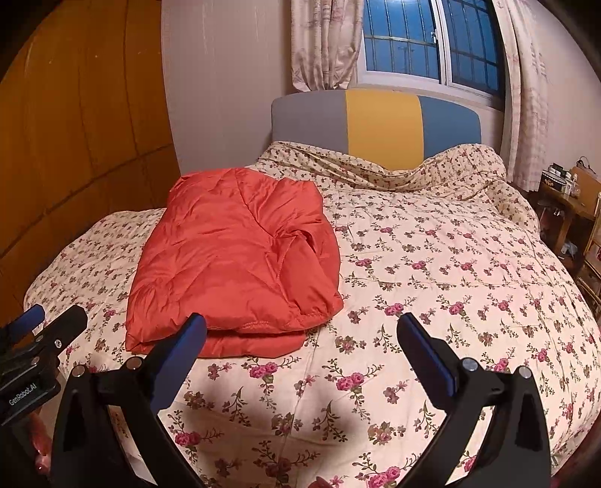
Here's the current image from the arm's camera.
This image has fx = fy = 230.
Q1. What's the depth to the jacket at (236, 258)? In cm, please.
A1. Looks like 24cm.

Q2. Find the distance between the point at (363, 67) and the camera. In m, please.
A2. Roughly 1.05m from the viewpoint.

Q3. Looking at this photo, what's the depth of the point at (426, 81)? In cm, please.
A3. I'd say 99cm.

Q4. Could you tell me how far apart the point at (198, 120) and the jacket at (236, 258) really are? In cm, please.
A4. They're about 163cm apart.

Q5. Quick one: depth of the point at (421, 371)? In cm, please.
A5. Roughly 8cm.

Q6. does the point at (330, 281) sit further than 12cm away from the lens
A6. Yes.

